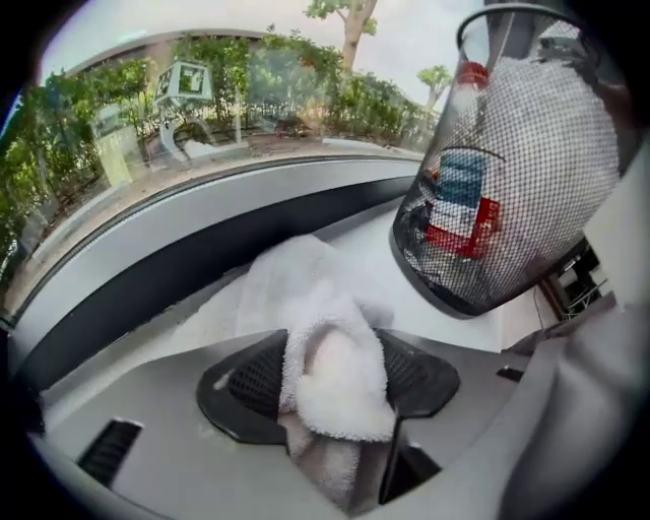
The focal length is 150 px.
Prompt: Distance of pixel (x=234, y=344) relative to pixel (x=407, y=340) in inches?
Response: 3.7

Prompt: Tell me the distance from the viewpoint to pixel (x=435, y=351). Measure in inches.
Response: 2.2

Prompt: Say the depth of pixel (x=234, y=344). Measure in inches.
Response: 2.7

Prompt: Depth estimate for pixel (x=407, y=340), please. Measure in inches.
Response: 2.9

